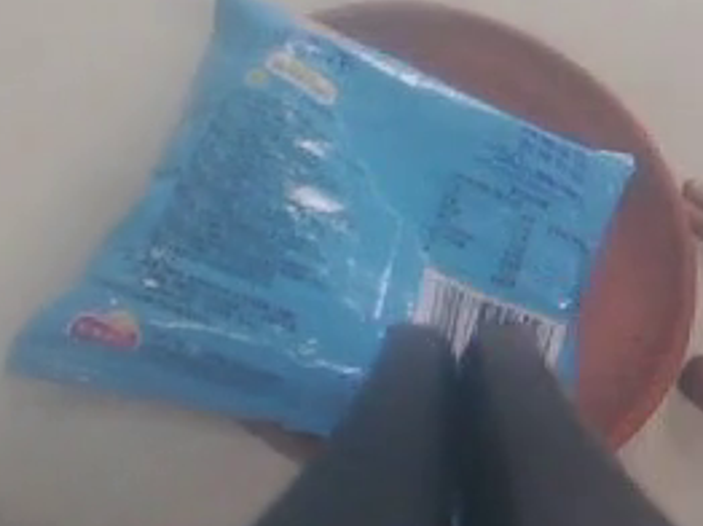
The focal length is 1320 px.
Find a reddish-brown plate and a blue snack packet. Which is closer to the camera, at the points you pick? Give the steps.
Reddish-brown plate: pixel (637, 315), depth ≈ 36.2 cm
Blue snack packet: pixel (331, 199), depth ≈ 32.0 cm
Compare the depths: 32.0 < 36.2
Closer: blue snack packet
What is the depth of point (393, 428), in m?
0.094
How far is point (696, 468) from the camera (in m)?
0.358
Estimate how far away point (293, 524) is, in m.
0.081
